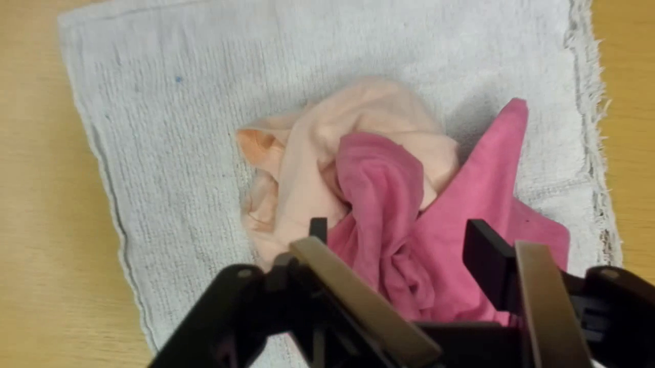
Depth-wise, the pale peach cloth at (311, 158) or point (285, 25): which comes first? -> Pretty sure it's the pale peach cloth at (311, 158).
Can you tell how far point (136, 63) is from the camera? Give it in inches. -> About 12.0 in.
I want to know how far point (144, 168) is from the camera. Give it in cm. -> Looks like 31.7 cm.
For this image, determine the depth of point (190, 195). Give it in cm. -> Close to 31.9 cm.
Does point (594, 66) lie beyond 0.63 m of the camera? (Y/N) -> N
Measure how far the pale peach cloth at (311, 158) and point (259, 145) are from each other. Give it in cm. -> About 5.2 cm apart.
